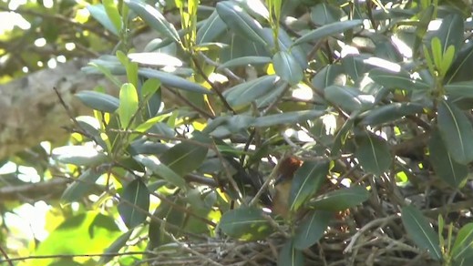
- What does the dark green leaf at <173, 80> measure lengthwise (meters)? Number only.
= 0.09
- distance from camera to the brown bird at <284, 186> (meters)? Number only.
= 1.69
